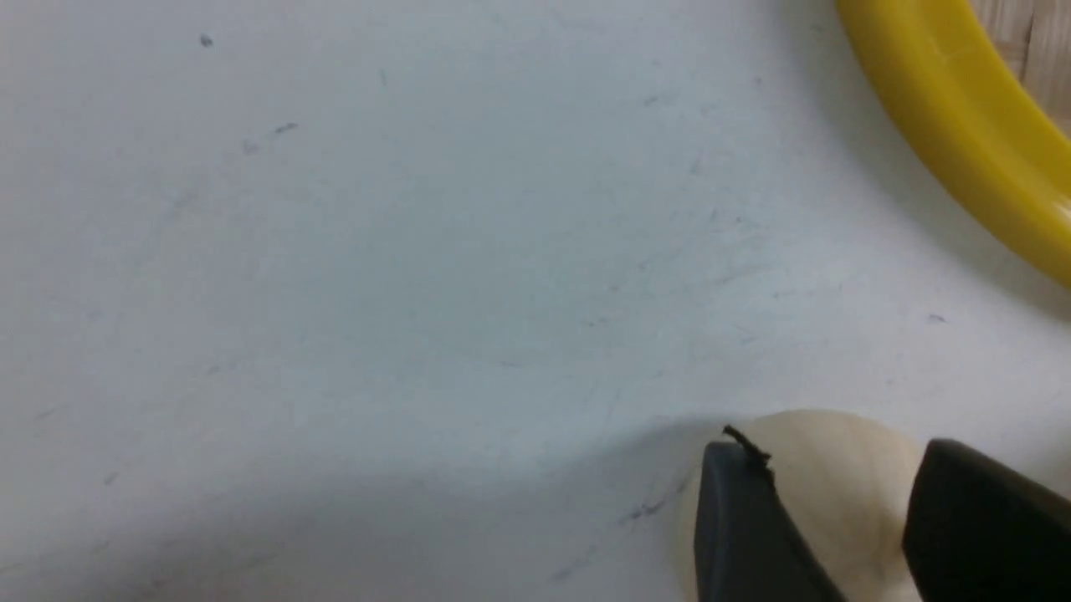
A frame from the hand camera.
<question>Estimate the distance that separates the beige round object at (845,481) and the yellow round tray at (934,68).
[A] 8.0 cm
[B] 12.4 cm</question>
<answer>A</answer>
